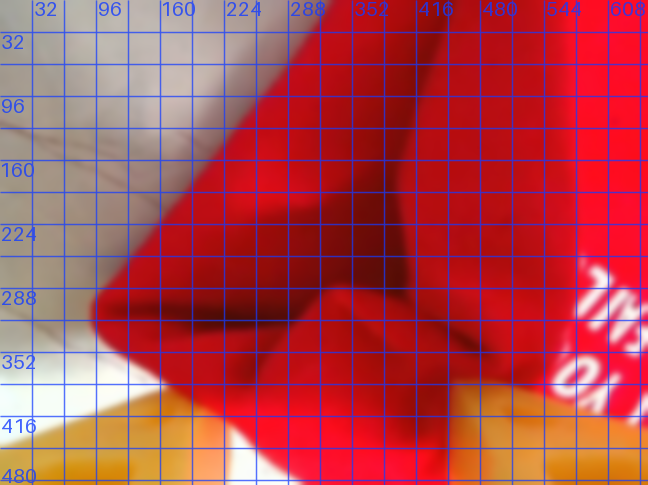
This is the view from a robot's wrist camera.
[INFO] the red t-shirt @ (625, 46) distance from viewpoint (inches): 3.8
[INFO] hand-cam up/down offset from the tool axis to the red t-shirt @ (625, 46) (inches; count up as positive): 1.7
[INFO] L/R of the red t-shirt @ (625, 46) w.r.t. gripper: right
